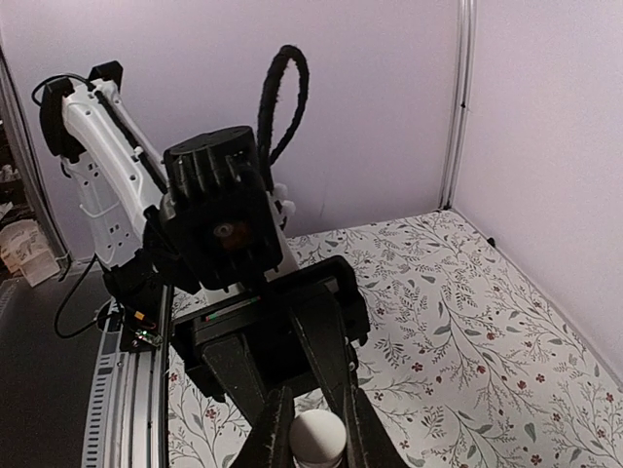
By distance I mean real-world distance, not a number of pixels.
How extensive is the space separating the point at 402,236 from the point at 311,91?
14.95 inches

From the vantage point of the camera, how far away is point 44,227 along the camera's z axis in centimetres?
60.7

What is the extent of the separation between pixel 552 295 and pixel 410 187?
1.486ft

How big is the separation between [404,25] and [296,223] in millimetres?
533

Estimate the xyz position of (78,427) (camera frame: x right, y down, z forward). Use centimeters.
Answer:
(-35.7, 29.8, 35.7)

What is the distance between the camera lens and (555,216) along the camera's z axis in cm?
53.0

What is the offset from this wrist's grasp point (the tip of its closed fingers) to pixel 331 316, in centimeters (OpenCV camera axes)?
(0.7, -1.6, 4.8)

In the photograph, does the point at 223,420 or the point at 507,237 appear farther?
the point at 507,237

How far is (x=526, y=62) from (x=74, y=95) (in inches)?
29.40

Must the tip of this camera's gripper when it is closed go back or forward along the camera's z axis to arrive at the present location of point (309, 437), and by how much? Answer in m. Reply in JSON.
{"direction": "back", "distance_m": 0.025}

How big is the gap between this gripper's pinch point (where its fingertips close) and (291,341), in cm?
6.2

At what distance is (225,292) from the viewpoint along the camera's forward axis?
0.533 ft

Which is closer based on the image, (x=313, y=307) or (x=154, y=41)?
(x=313, y=307)

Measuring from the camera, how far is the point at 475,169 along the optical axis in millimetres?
752

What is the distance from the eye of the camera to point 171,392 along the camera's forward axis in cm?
43.1

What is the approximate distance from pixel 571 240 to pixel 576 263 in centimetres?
4.6

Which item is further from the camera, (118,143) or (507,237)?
(507,237)

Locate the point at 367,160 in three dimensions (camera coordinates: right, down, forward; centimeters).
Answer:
(13.1, -17.0, 77.3)

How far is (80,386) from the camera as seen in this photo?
0.418m

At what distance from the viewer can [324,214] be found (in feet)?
2.698

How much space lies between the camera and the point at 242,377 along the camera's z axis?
12.7 centimetres

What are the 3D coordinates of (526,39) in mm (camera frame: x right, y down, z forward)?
(425, -383, 489)

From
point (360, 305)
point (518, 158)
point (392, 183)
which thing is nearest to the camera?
point (360, 305)

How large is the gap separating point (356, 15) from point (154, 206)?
1.870 ft

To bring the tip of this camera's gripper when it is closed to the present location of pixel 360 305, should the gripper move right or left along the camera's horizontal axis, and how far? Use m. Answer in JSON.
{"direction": "right", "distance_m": 0.024}

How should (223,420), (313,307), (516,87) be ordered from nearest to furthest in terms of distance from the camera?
(313,307)
(223,420)
(516,87)

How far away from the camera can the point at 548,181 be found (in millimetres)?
534
